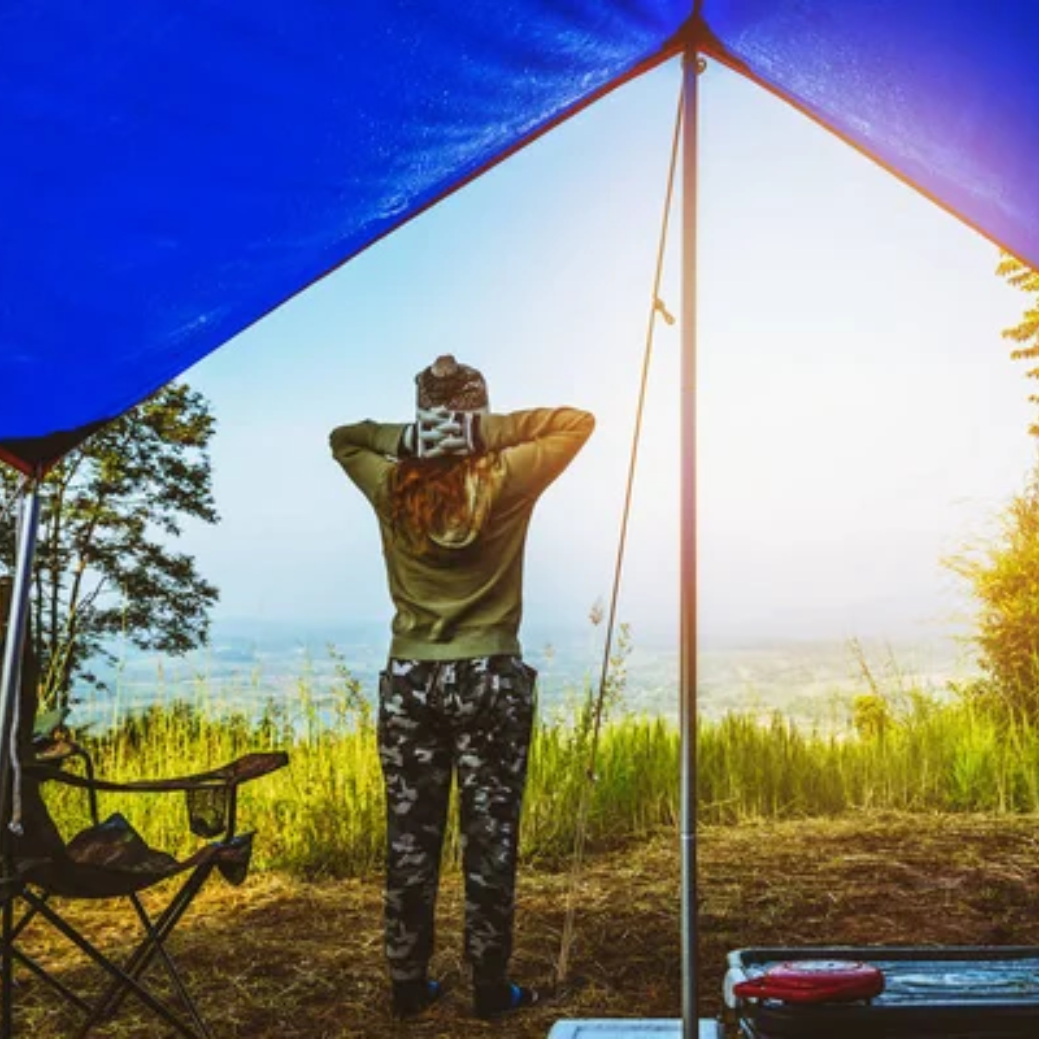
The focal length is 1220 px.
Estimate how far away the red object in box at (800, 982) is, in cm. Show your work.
Opposite edges: (734, 985), (886, 980)
Real span ≈ 26.1 cm
Span in pixels = √((886 − 734)² + (985 − 980)²) = 152 px
Distance = focal length × real span / span in pixels = 1220 × 26.1 / 152 = 209.5 cm
